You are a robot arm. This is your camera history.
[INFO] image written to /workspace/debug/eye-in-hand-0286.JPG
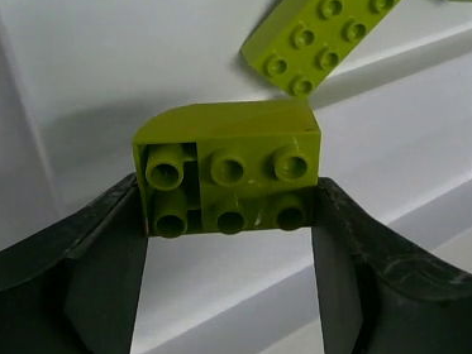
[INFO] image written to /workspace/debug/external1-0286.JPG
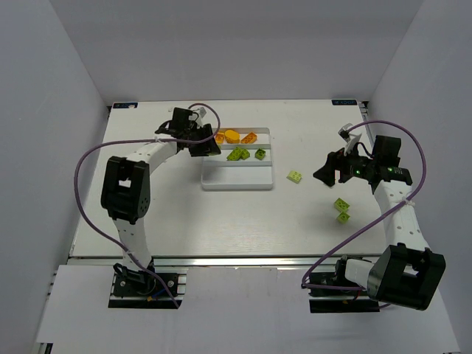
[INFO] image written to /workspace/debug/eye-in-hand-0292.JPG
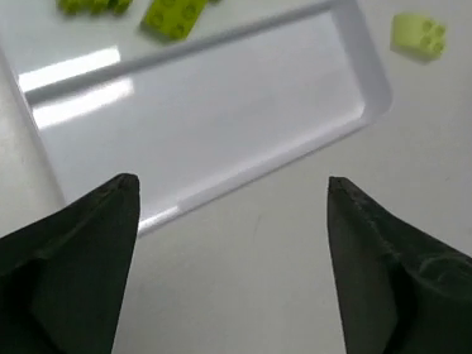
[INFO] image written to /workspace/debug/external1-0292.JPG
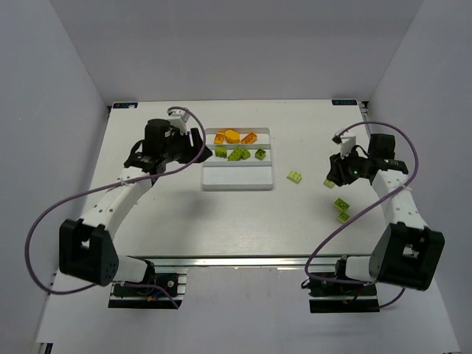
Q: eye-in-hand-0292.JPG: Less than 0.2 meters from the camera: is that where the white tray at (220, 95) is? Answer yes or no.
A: No.
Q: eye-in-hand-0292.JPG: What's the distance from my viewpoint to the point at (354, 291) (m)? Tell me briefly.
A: It's 0.11 meters away.
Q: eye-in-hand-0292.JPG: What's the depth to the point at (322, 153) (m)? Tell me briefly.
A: The depth is 0.41 meters.
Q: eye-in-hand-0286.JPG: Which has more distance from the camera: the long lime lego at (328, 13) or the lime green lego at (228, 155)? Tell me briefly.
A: The farther one is the long lime lego.
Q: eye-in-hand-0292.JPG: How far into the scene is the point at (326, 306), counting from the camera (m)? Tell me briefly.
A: It's 0.40 meters away.
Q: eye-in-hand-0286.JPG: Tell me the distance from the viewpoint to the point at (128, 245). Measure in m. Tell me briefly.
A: About 0.12 meters.
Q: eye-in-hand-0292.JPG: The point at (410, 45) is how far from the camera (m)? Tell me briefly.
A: Maybe 0.44 meters.
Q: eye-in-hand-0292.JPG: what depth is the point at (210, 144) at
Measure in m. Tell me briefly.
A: Its depth is about 0.36 meters.
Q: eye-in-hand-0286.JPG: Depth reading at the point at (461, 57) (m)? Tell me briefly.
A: The camera is 0.27 meters from the point at (461, 57).
